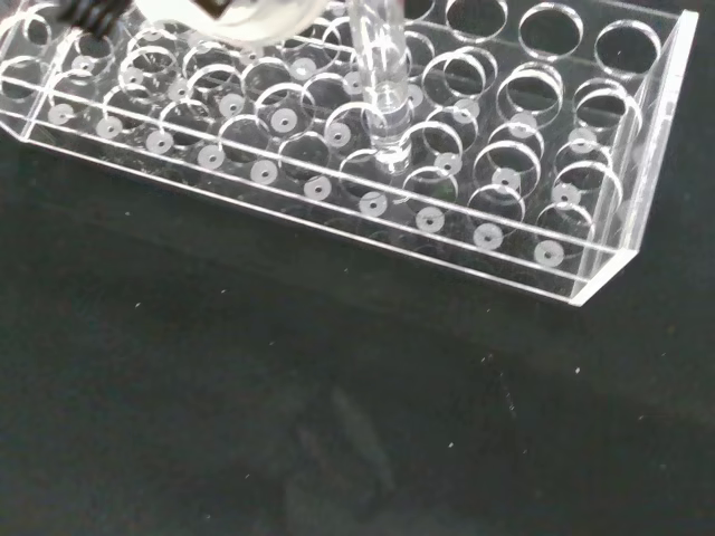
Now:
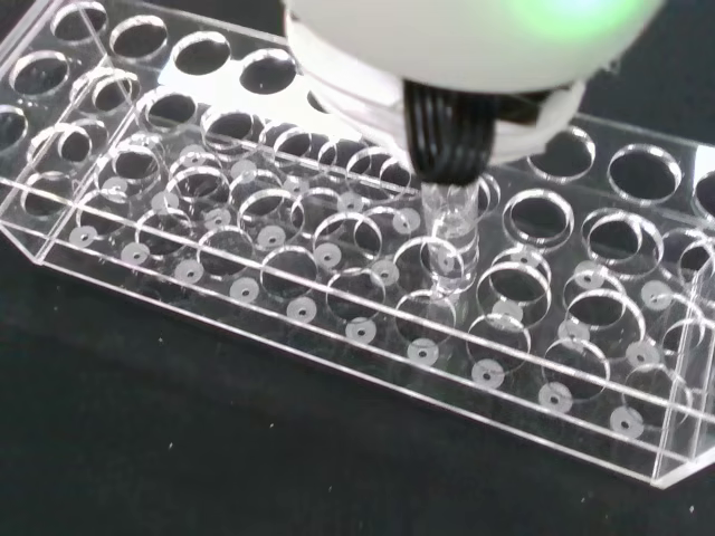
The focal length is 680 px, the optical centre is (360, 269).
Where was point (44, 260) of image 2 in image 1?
[29, 138]
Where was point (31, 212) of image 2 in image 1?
[10, 96]
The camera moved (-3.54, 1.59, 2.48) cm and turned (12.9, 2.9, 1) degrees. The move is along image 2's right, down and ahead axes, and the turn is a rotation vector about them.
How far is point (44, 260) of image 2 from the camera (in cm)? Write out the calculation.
In image 1: (29, 138)
Lens distortion: small
With the camera's turn undone = (29, 138) rotated by (-12.9, -2.9, -1) degrees = (-10, 297)
Shift in x = -10 - 44 = -54 px
Pixels from centre = -10 - 360 = -370 px
Depth = (focal length × move right - pixels from centre × move ahead) / shift = (680 × (-3.54) - (-370) × 2.48) / (-54) = (-2407.2 - (-917.6)) / (-54) = -1489.6 / (-54) = 27.6 cm
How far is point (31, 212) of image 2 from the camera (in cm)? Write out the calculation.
In image 1: (10, 96)
Lens distortion: small
With the camera's turn undone = (10, 96) rotated by (-12.9, -2.9, -1) degrees = (-25, 257)
Shift in x = -25 - 31 = -56 px
Pixels from centre = -25 - 360 = -385 px
Depth = (focal length × move right - pixels from centre × move ahead) / shift = (680 × (-3.54) - (-385) × 2.48) / (-56) = (-2407.2 - (-954.8)) / (-56) = -1452.4 / (-56) = 25.9 cm
